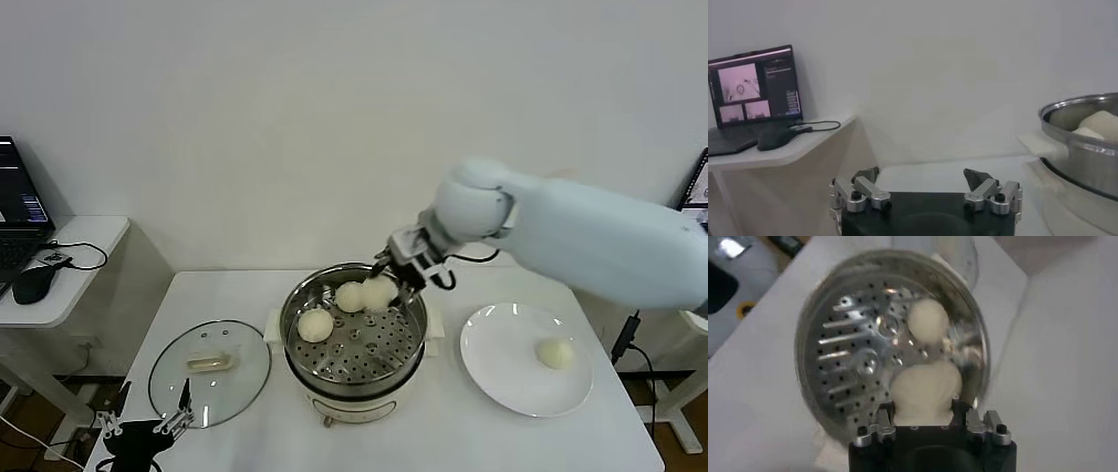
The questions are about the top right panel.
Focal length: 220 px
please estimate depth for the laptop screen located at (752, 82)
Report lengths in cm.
73.1cm
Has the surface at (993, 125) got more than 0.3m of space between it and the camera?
yes
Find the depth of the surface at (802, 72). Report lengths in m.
0.738m
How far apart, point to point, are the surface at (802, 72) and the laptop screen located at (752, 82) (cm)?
17.0cm
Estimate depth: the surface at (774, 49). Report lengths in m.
0.703m
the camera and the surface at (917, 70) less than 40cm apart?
no
